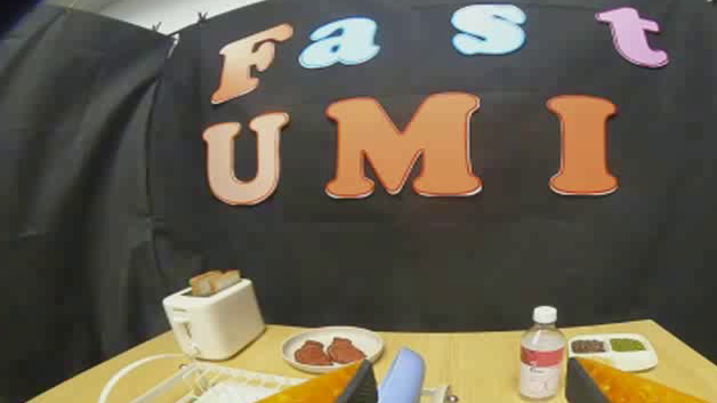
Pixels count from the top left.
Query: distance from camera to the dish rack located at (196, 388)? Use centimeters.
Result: About 50.5 centimeters.
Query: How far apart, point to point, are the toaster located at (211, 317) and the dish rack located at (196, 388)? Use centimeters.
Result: About 15.6 centimeters.
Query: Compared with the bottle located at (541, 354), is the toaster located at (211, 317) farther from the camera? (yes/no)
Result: Yes.
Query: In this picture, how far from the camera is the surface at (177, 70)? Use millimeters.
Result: About 978 millimeters.
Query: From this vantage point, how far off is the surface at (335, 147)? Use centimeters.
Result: About 81.0 centimeters.
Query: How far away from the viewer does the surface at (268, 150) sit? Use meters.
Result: About 0.864 meters.
